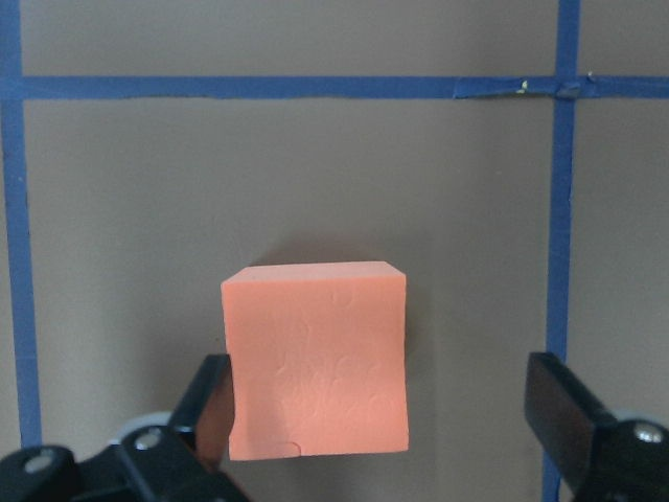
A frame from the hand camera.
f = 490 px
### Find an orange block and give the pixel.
(315,361)

